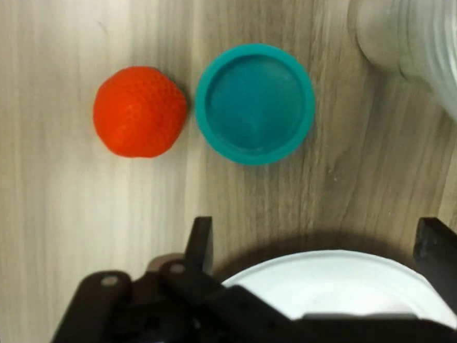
estimated width of the dimpled red-orange ball:
44 mm
the wood tabletop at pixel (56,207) distance from the dimpled red-orange ball at pixel (139,112):
99 mm
